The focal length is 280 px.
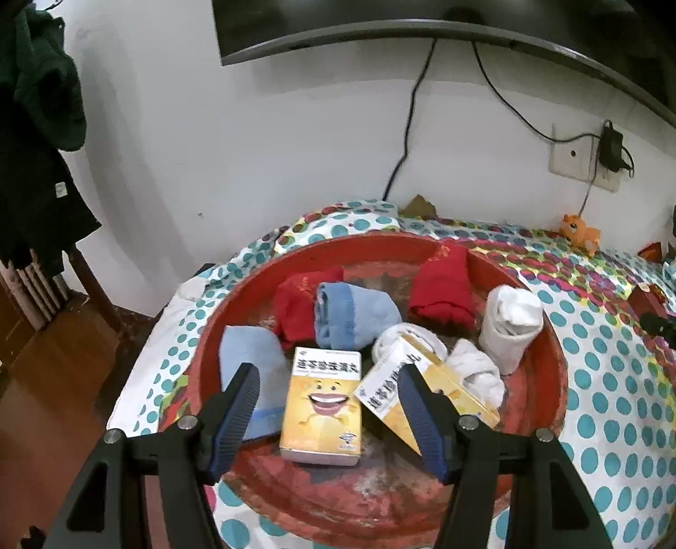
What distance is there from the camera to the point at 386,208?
44.3 centimetres

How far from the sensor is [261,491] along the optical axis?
132 mm

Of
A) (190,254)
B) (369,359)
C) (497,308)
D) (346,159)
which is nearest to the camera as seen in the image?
(497,308)

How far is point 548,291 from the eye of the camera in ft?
0.932

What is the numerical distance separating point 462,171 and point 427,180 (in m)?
0.064

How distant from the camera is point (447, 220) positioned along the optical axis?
449mm

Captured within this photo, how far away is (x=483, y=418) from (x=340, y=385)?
0.101 m

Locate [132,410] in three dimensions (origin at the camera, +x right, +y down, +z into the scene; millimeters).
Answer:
(-361, 233, 340)

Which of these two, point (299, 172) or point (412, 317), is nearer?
point (412, 317)

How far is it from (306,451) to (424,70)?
46.4 cm

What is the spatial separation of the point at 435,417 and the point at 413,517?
4.92 inches

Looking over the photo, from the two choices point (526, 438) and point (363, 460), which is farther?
point (363, 460)

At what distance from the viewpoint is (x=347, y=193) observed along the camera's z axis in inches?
19.43

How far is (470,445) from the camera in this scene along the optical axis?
0.194 feet

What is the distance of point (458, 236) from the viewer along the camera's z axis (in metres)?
0.403

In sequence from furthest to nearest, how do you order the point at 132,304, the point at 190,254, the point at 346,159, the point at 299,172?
the point at 132,304, the point at 190,254, the point at 299,172, the point at 346,159

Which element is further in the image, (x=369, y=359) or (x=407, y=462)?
(x=369, y=359)

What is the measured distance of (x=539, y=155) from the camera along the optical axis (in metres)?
0.335

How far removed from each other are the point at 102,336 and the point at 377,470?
1706mm

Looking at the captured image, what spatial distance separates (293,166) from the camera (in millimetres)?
489

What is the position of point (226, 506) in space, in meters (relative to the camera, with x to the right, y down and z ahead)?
(-0.079, 0.166, 0.134)

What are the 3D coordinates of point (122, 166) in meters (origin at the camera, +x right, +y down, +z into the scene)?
(-0.637, -0.340, 0.593)

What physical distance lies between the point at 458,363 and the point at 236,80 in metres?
0.557
